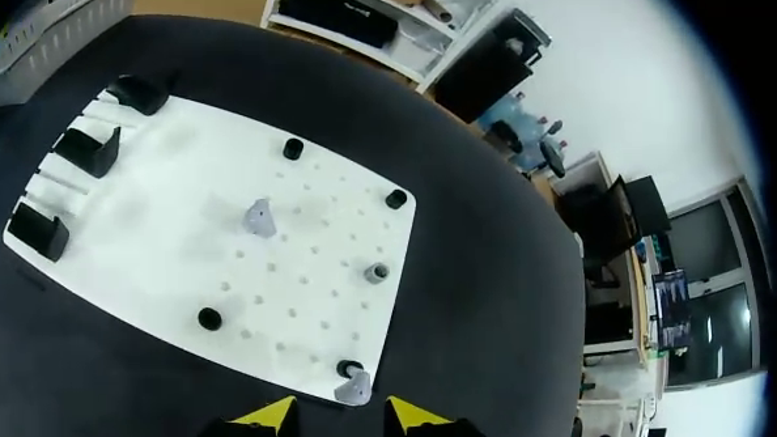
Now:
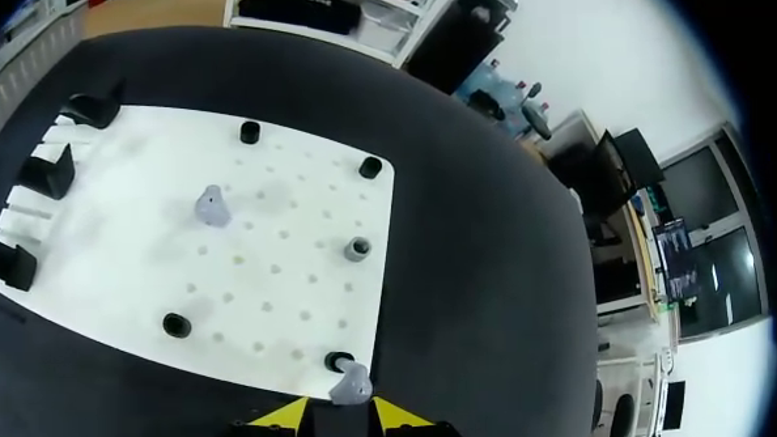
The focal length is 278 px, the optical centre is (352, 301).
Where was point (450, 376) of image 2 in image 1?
[441, 394]
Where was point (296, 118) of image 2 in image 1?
[334, 140]
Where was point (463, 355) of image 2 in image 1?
[455, 377]
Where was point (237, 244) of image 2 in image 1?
[272, 252]
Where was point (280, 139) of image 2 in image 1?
[319, 159]
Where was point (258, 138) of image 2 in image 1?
[300, 155]
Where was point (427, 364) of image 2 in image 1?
[422, 381]
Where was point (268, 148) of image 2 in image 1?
[307, 166]
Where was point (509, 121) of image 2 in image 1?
[526, 154]
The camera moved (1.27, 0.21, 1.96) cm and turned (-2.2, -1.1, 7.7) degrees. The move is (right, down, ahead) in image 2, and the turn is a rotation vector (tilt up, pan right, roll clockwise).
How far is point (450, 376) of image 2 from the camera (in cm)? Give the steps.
Same point in image 1: (441, 394)
Lens distortion: too large to triangulate
Depth by eye ≈ 17.1 cm
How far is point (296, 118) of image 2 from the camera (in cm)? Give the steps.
Same point in image 1: (334, 140)
Lens distortion: too large to triangulate
Depth by eye ≈ 16.6 cm
